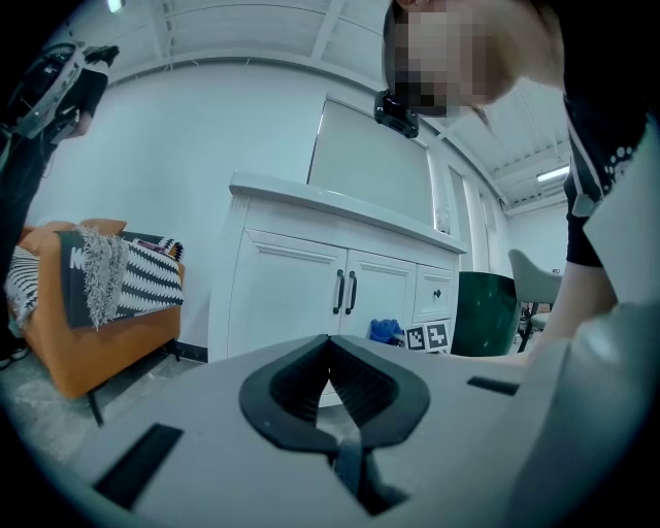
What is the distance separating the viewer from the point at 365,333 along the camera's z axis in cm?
44.3

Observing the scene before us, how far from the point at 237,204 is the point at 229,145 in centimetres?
90.7

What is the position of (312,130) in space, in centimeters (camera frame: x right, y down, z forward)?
(-12.7, -106.7, 105.3)

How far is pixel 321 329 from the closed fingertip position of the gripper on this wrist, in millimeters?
320

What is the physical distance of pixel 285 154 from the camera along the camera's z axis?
3.119 feet

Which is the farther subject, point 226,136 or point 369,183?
point 369,183

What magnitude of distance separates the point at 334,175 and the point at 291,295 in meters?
1.145

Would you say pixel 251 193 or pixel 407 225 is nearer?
pixel 251 193

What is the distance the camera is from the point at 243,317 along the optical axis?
0.337 meters

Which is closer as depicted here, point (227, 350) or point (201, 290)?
point (227, 350)

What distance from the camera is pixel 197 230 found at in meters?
0.717

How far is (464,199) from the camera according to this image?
78.14 inches

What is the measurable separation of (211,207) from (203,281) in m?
0.421

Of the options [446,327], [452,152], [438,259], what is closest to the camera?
[446,327]

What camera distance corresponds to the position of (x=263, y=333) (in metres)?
0.349

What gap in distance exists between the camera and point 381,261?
1.583ft

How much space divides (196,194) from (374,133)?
1.817m

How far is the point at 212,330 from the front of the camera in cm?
30.6

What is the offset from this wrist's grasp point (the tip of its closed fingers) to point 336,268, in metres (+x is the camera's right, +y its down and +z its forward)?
(0.015, -0.031, 0.321)

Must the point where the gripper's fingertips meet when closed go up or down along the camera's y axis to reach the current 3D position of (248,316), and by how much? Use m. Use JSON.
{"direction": "down", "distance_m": 0.081}

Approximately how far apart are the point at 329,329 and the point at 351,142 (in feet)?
5.324

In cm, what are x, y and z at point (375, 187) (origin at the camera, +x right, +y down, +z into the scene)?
(43.9, -68.2, 133.3)

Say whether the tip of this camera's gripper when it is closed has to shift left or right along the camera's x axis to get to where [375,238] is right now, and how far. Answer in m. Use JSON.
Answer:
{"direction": "right", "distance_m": 0.144}

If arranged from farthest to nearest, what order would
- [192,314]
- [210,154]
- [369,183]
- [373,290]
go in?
[369,183] > [210,154] > [192,314] > [373,290]

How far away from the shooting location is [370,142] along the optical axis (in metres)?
1.387

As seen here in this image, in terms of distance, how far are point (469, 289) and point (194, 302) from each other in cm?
165.0

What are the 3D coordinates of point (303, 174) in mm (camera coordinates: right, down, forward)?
(-171, -593, 989)
